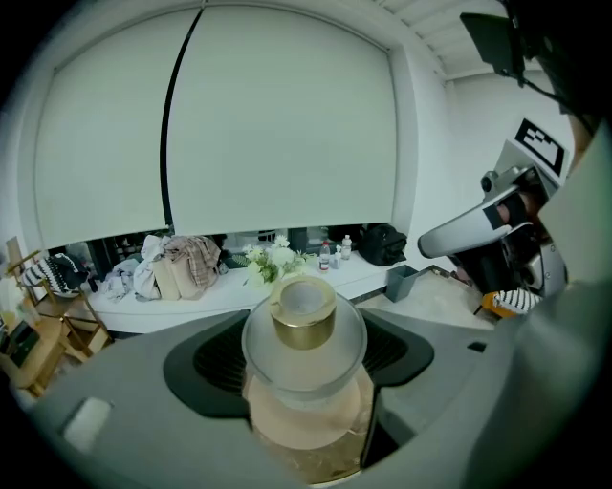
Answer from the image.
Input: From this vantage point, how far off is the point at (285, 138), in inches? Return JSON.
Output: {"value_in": 30.0}
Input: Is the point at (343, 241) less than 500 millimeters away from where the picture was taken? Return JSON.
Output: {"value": false}
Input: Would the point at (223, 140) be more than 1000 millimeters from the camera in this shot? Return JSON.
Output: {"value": false}
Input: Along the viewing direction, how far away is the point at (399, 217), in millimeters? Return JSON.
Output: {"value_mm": 1228}
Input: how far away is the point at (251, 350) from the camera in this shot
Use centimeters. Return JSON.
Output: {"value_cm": 7.7}
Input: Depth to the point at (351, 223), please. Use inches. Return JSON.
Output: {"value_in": 44.5}
